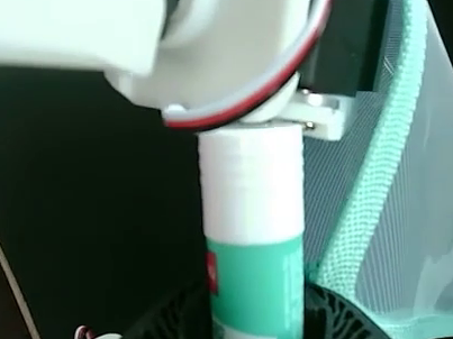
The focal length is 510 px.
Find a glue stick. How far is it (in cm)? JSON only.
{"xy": [252, 165], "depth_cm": 10.1}
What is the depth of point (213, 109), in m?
0.097
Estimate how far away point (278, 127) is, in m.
0.100
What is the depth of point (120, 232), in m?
0.377
